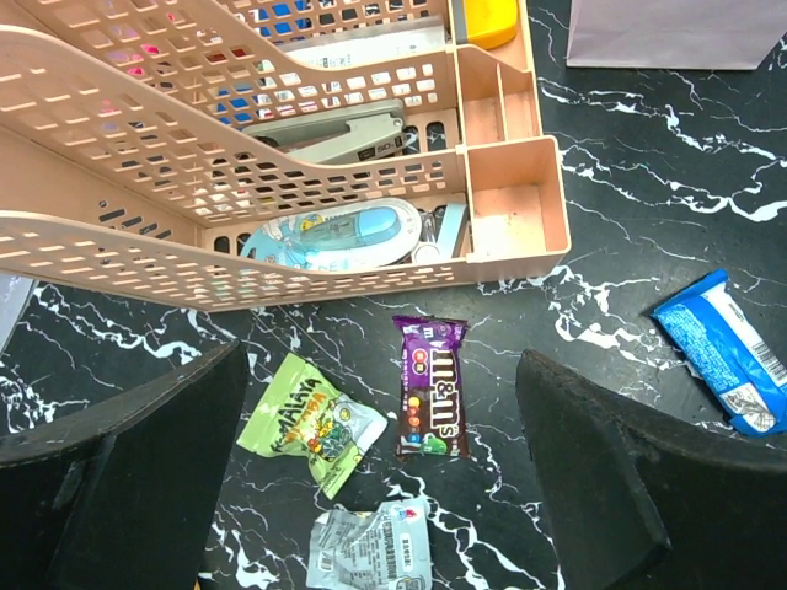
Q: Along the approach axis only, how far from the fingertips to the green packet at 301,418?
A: 0.102 m.
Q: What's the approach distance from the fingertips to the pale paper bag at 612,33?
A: 0.323 m.
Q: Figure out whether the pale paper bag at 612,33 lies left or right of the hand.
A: Right.
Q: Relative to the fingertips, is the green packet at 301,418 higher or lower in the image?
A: Lower.
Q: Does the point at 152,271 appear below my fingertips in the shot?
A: No.
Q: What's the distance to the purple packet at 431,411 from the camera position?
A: 0.386 m.
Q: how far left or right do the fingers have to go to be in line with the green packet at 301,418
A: 0.068 m to the left.
